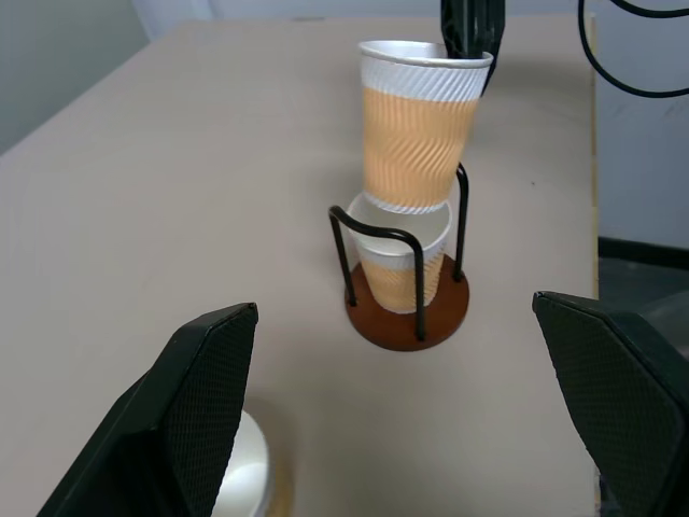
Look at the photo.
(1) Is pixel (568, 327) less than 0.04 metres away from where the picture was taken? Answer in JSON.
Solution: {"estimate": false}
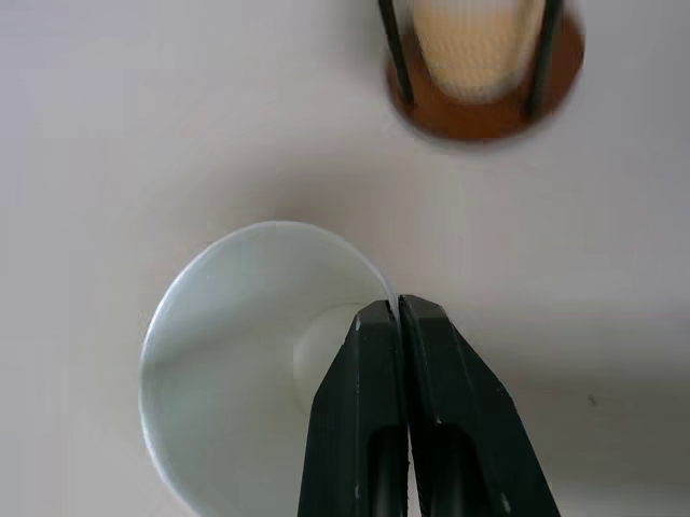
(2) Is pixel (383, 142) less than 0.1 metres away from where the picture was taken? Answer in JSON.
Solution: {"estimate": false}
